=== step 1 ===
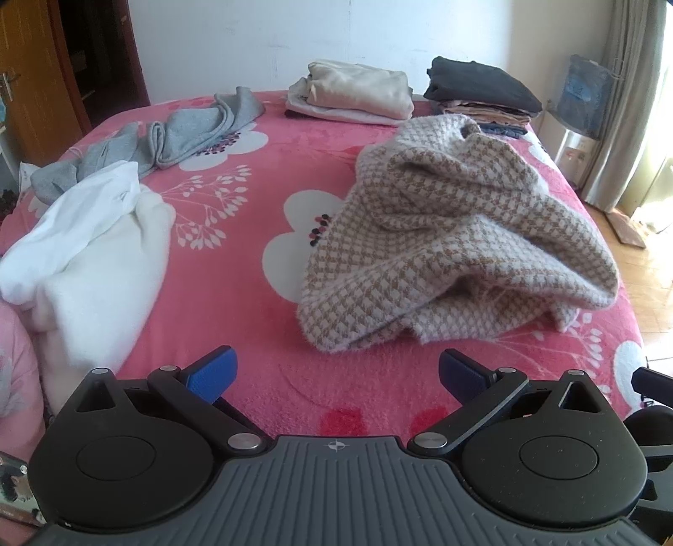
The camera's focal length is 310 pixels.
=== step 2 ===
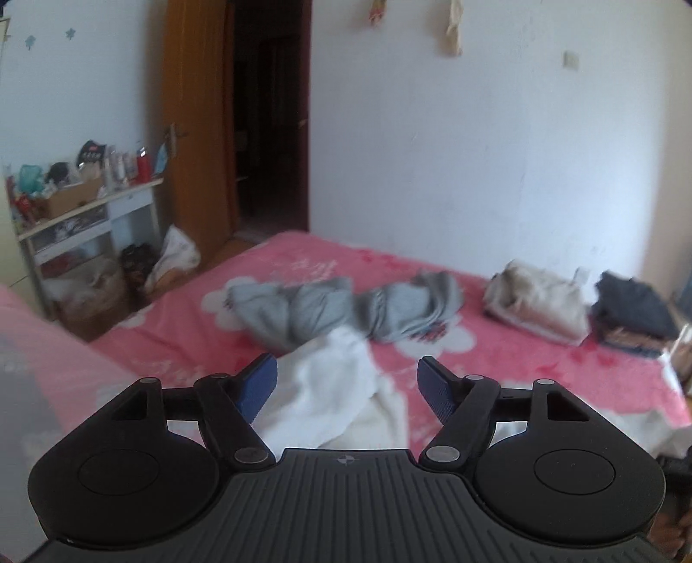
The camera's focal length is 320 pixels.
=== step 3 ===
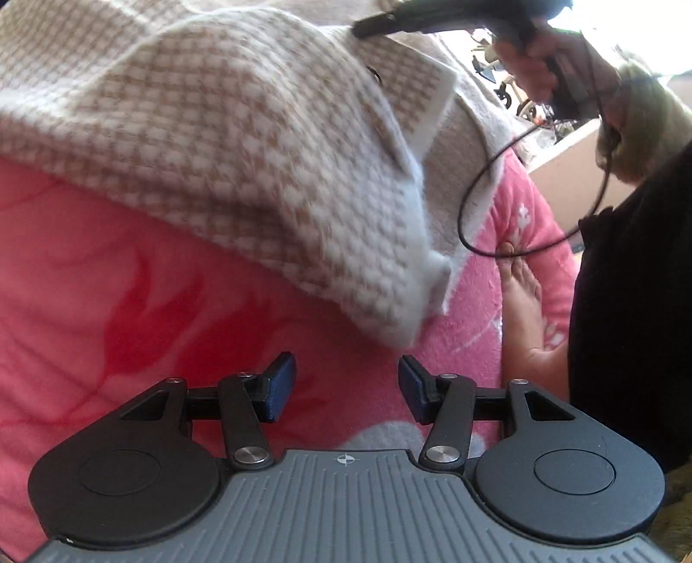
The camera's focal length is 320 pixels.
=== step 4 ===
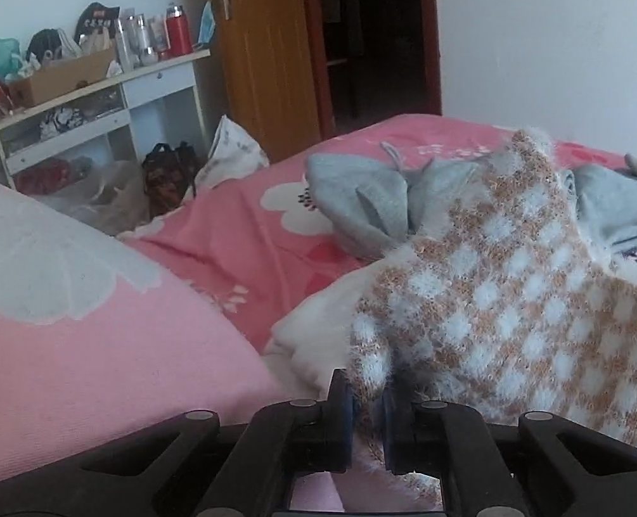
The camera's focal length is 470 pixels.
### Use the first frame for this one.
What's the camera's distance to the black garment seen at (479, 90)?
Approximately 57.5 cm

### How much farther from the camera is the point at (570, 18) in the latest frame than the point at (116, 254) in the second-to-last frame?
116.6 cm

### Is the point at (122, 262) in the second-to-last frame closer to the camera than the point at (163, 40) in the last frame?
Yes

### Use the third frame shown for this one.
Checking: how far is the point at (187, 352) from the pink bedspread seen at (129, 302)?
Approximately 4.0 cm

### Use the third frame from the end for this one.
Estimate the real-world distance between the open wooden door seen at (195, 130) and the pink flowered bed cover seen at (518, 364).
Approximately 202.7 cm

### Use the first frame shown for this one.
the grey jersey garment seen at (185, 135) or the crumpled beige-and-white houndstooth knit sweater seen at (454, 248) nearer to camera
The crumpled beige-and-white houndstooth knit sweater

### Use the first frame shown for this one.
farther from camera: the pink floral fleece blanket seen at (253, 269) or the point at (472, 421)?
The pink floral fleece blanket seen at (253, 269)

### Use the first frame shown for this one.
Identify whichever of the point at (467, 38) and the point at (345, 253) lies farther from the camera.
The point at (467, 38)

